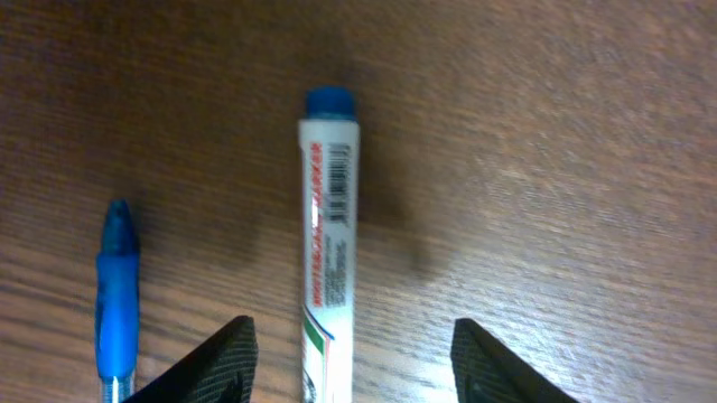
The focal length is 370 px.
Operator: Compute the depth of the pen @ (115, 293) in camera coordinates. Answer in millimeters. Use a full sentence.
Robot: From where the picture was taken, the pen @ (115, 293) is about 110 mm away.
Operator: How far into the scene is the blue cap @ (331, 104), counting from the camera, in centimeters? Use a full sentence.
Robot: The distance between the lens and the blue cap @ (331, 104) is 9.3 cm.
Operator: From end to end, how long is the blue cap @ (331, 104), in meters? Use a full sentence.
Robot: Lengthwise, the blue cap @ (331, 104) comes in at around 0.012 m.
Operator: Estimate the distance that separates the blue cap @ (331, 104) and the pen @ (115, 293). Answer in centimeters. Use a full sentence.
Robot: The distance from the blue cap @ (331, 104) to the pen @ (115, 293) is 8.7 cm.
